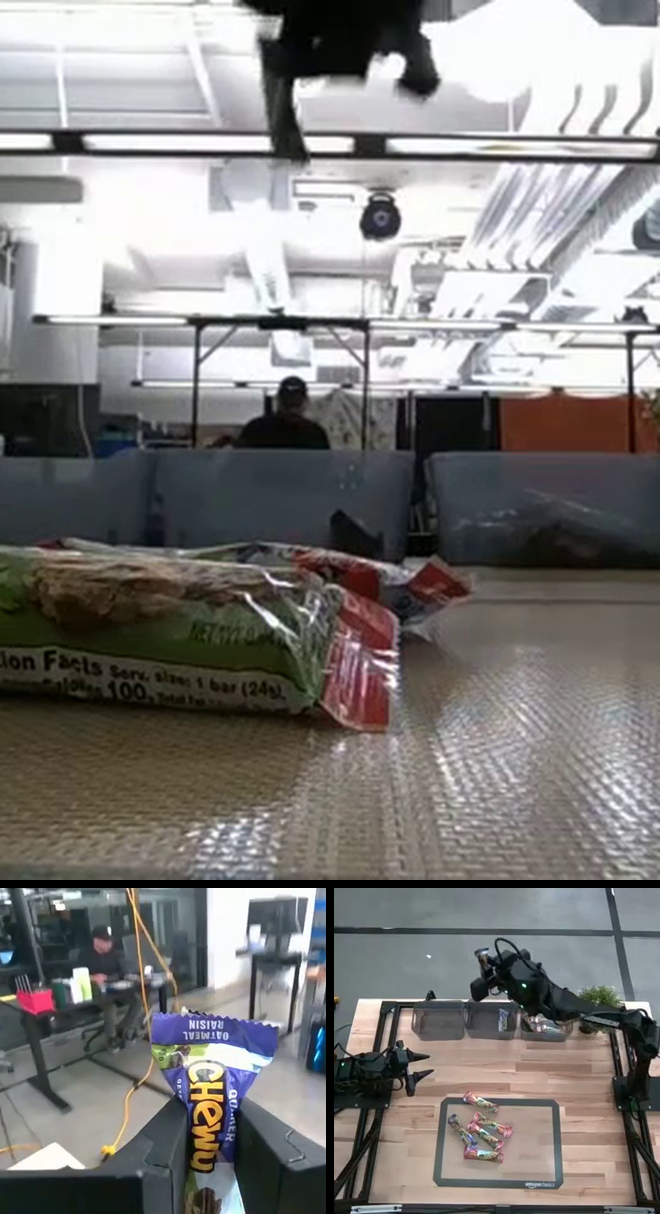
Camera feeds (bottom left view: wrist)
> Which one's further back, point [92, 1064] or the blue-purple oatmeal raisin bar @ [215, 1084]?
point [92, 1064]
> Which has more distance from the camera: point [3, 960] or point [200, 1075]?
point [3, 960]
> how far away is point [42, 1088] from the camera in this shot
Report lengths in metres. Round it.
2.6m
> I'd like to know which is nearer the camera: point [147, 1044] or point [188, 987].
point [147, 1044]
